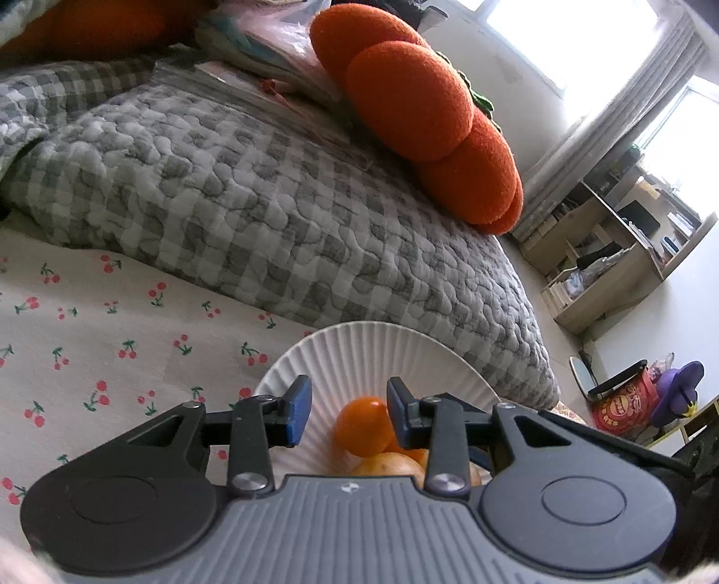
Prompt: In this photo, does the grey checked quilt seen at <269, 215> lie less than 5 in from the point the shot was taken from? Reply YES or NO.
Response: NO

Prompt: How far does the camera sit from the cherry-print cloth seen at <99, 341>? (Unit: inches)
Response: It's roughly 6.0 in from the lens.

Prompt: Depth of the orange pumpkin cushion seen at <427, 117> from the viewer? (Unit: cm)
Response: Maybe 25.6 cm.

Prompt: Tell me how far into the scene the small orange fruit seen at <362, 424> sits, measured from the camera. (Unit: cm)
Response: It's roughly 16.3 cm from the lens.

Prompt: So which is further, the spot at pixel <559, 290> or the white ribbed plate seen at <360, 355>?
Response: The spot at pixel <559, 290> sits farther back.

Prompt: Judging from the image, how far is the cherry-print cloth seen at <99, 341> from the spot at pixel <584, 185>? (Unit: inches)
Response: About 96.3 in apart.

